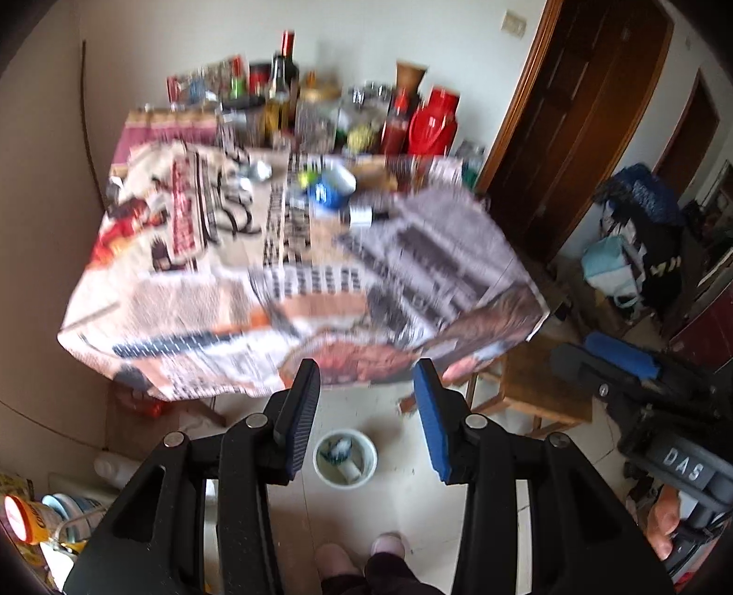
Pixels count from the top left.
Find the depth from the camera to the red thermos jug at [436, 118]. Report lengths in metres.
0.52 m

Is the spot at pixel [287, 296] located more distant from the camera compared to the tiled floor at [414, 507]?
No

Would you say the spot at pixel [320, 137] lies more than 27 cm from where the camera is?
Yes

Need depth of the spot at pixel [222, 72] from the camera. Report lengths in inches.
21 in

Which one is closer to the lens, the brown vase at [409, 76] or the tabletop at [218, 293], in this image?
The tabletop

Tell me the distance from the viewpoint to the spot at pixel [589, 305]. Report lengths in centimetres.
138 cm

